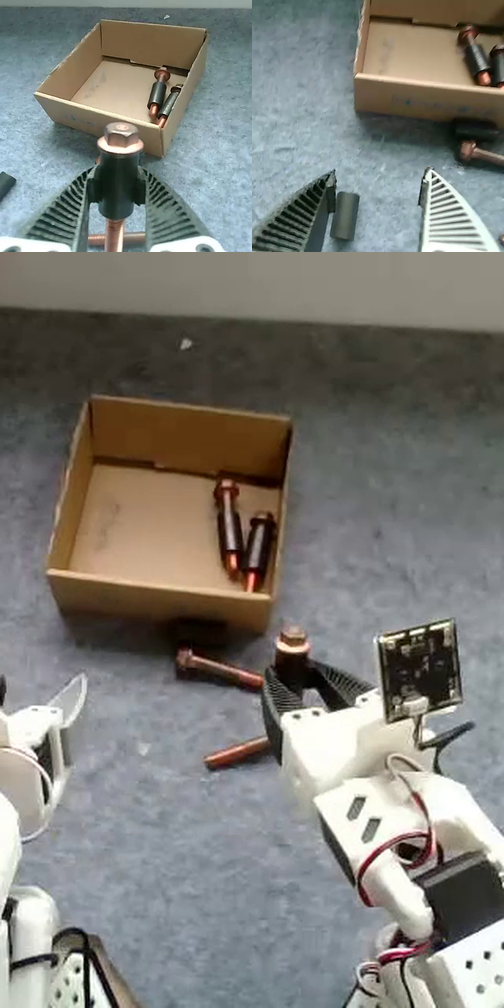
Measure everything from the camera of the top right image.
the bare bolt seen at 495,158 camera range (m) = 0.210
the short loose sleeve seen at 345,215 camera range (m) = 0.188
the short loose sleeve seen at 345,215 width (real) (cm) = 1.7
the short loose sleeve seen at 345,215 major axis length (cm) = 3.3
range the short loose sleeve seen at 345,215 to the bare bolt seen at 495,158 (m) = 0.128
